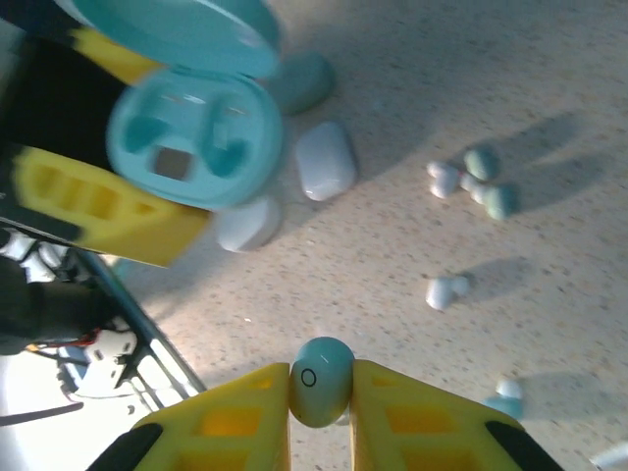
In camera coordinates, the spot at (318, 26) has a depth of 34.3 cm.
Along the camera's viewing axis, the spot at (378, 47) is 30.6 cm out.
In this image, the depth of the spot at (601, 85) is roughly 22.2 cm.
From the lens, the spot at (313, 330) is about 29.5 cm away.
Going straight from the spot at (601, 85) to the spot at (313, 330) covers 24.3 cm.
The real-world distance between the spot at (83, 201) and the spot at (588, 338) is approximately 24.6 cm.
